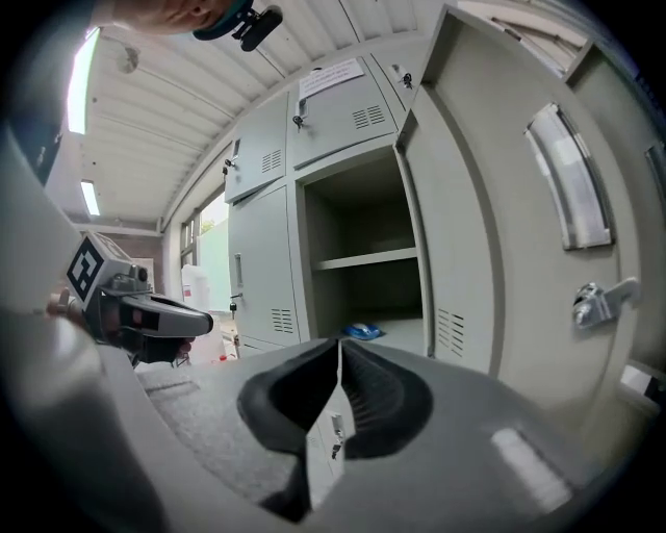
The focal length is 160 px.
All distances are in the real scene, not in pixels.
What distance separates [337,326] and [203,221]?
3.101 m

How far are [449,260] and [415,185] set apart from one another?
147 mm

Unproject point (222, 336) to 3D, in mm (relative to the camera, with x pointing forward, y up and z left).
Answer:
(1226, -700, 1070)

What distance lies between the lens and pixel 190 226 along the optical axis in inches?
96.09

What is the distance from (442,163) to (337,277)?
0.493 meters

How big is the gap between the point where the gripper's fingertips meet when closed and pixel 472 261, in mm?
162

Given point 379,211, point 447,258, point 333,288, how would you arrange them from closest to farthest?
point 447,258, point 333,288, point 379,211

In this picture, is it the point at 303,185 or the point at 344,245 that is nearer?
the point at 303,185

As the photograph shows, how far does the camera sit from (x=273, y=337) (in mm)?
397

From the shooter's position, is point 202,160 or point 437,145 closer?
point 437,145

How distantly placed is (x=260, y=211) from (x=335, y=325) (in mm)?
433

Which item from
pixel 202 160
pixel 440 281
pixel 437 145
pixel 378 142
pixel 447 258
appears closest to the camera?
pixel 437 145

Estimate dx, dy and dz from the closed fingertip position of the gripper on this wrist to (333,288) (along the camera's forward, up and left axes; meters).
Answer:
(0.444, -0.039, -0.001)

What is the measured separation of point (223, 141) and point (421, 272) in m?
2.261

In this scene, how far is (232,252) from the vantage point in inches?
18.91

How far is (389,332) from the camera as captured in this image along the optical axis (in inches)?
15.96

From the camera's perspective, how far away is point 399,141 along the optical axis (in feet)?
0.799

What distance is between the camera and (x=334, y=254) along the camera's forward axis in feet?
1.883

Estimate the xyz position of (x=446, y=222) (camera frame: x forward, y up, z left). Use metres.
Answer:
(0.180, 0.054, -0.148)

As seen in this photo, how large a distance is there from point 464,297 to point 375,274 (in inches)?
21.25

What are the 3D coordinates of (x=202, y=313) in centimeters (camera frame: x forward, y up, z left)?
(14.9, -6.0, 15.7)

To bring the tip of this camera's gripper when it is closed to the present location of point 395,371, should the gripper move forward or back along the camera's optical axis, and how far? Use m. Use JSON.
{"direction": "back", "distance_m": 0.046}

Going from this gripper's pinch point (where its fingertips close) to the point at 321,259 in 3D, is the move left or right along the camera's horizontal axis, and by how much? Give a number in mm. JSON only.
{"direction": "left", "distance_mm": 36}

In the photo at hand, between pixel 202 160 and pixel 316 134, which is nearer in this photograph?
pixel 316 134

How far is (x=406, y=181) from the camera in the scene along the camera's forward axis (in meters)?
0.254

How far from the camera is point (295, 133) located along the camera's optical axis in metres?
0.362

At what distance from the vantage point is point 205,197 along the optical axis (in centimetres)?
214.6
